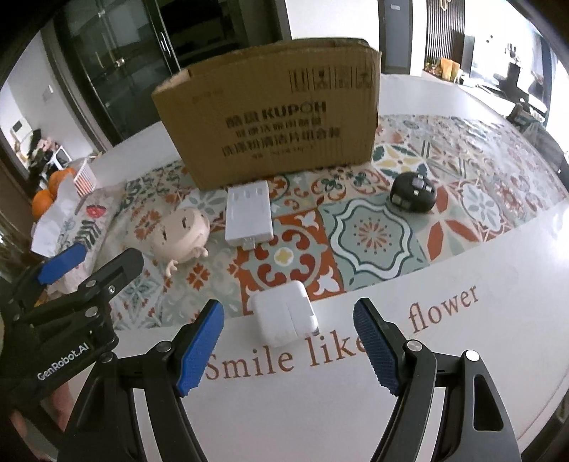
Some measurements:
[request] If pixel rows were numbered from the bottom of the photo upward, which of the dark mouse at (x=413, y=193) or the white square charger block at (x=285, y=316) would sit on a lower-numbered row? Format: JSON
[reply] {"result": "the white square charger block"}
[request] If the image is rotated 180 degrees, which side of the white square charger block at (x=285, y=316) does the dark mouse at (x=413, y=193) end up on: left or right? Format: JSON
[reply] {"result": "left"}
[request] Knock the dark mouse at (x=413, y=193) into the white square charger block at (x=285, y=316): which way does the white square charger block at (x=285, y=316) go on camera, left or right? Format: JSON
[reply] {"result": "left"}
